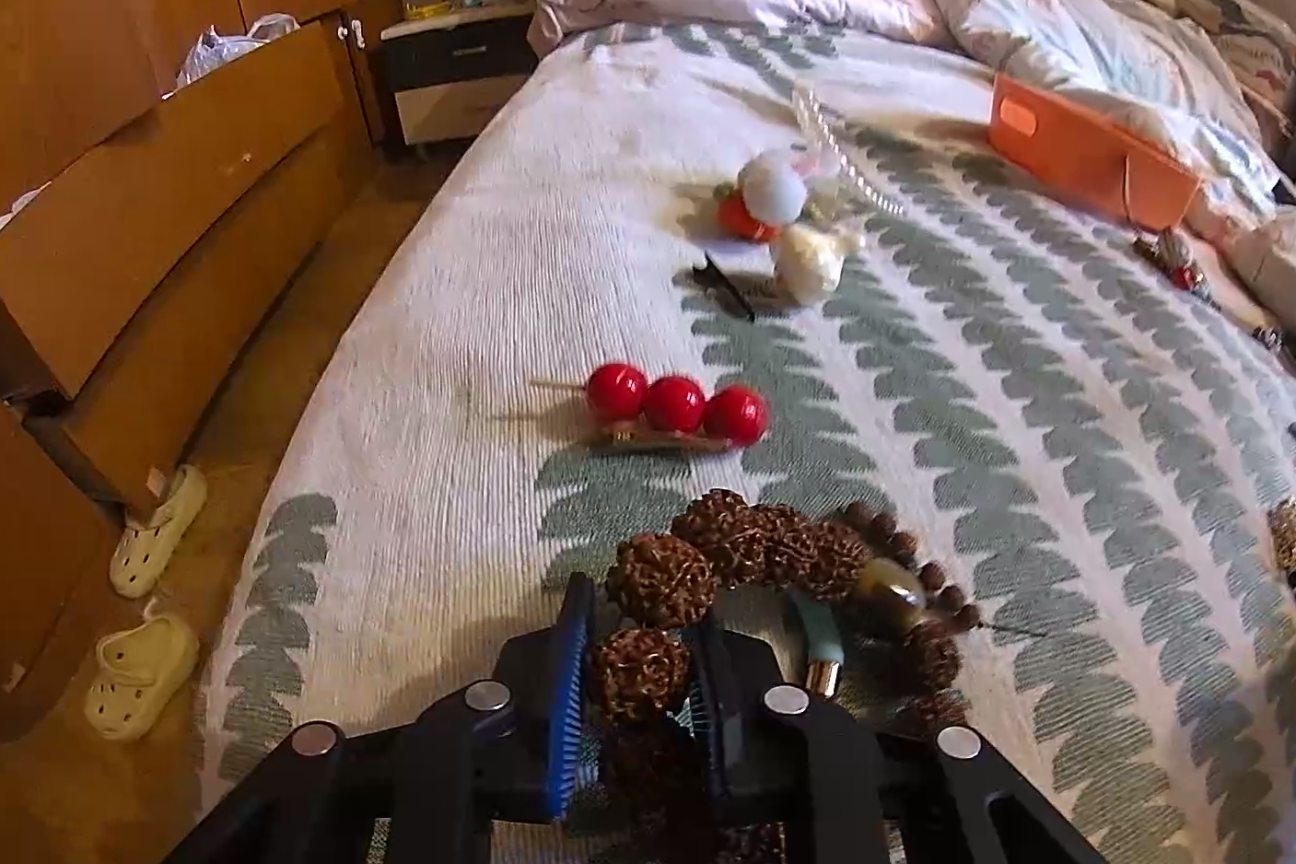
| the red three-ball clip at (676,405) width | 22 mm |
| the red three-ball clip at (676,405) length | 54 mm |
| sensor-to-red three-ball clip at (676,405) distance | 163 mm |
